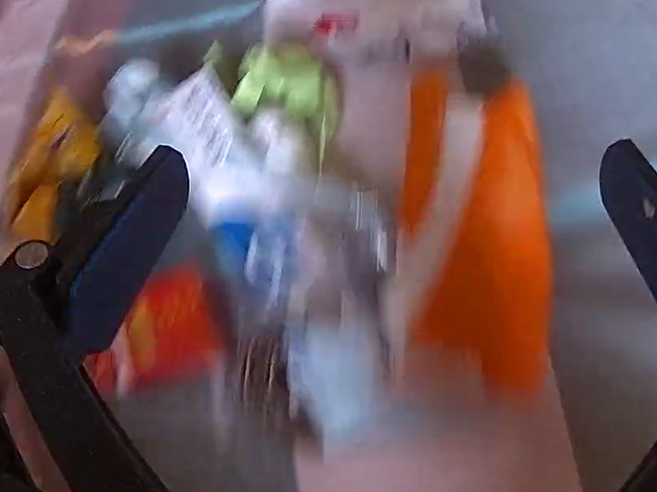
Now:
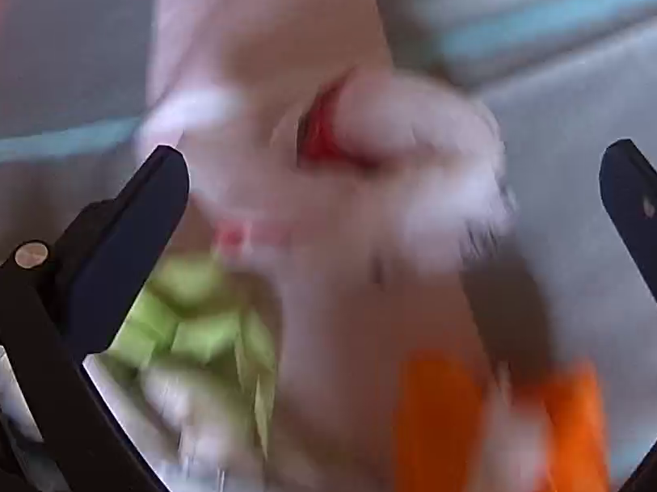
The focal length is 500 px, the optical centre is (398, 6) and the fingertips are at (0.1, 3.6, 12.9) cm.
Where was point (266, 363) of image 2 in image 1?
[332, 111]
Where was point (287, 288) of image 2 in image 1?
[352, 72]
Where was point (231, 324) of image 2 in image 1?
[313, 79]
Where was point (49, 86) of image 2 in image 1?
out of view
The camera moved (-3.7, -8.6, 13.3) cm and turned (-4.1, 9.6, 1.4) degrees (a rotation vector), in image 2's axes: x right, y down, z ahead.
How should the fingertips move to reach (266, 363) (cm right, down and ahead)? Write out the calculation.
Match in image 1: (332, 111)
Lens distortion: too large to triangulate
Depth by eye ≈ 13.6 cm
Right of the camera ≈ -4.6 cm
Down from the camera ≈ 12.4 cm
From the fingertips = (right, down, depth) - fingertips = (-4.6, 12.4, 13.6) - (0.1, 3.6, 12.9) = (-4.7, 8.8, 0.7) cm
Would closing now pinch that exact spot? no
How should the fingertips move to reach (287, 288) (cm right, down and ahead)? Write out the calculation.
Match in image 1: (352, 72)
Lens distortion: too large to triangulate
Depth by eye ≈ 17.3 cm
Right of the camera ≈ -4.4 cm
Down from the camera ≈ 11.2 cm
From the fingertips = (right, down, depth) - fingertips = (-4.4, 11.2, 17.3) - (0.1, 3.6, 12.9) = (-4.5, 7.6, 4.4) cm
Would closing now pinch that exact spot? no
